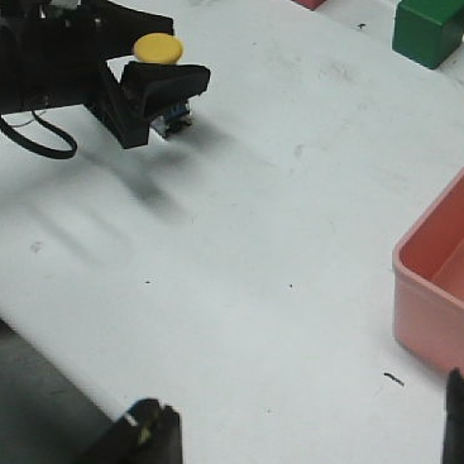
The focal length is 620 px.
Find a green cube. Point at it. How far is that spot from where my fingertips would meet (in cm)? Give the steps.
Where the fingertips would meet: pixel (311, 440), depth ~ 11.7 cm
Green cube: pixel (430, 18), depth ~ 54.2 cm
Forward = object depth - fingertip depth = 54.2 - 11.7 = 42.5 cm
Right of the fingertips ~ 11.3 cm
Down from the fingertips ~ -24.9 cm
Total distance = sqrt(forward**2 + right**2 + down**2) = sqrt(42.5**2 + 11.3**2 + (-24.9)**2) = 50.5 cm
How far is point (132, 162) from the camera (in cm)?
52.5
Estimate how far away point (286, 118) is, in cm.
55.1
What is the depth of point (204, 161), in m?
0.526
